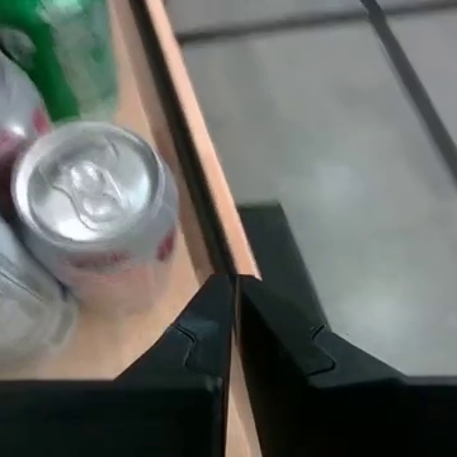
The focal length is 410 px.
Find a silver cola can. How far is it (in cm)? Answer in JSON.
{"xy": [95, 194], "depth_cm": 15.4}
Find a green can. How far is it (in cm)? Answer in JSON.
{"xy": [53, 32], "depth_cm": 20.5}
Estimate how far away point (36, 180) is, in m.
0.154
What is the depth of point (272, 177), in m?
1.449
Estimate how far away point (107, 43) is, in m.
0.239
